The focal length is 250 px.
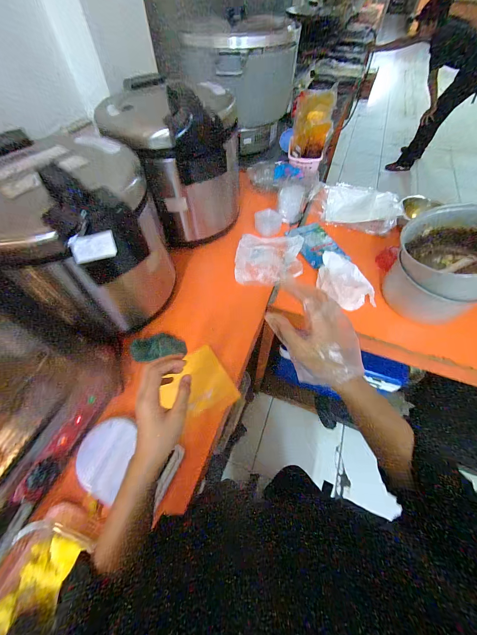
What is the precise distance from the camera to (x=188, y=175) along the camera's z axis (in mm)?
649

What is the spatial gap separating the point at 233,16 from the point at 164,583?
1.670 meters

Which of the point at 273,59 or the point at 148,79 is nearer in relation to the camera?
the point at 148,79

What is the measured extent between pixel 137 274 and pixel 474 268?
2.800 ft

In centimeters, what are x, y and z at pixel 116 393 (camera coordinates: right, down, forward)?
(-29.0, 18.1, 58.2)

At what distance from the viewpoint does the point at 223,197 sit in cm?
81.3

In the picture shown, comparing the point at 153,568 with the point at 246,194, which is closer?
the point at 153,568

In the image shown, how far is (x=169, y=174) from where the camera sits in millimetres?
719

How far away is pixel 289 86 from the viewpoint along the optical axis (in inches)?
41.54

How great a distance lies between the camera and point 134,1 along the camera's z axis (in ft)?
2.703

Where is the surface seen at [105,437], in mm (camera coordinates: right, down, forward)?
(-280, 251, 516)

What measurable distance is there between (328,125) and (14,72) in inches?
41.32

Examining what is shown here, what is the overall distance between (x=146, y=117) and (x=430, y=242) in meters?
0.850

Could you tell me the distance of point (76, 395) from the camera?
0.505m

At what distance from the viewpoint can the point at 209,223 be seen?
855 millimetres

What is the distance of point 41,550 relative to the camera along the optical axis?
42.6 centimetres

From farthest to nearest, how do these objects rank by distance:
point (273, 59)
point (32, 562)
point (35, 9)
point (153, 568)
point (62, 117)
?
1. point (273, 59)
2. point (62, 117)
3. point (35, 9)
4. point (32, 562)
5. point (153, 568)

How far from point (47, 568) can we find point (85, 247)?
0.536m

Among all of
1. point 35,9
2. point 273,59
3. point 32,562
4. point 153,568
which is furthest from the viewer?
point 273,59

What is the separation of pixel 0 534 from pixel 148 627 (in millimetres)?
326

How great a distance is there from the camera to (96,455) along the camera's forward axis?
0.501 m

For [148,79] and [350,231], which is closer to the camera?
[148,79]

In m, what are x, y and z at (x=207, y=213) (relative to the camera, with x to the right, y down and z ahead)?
(-0.104, -0.356, 0.837)
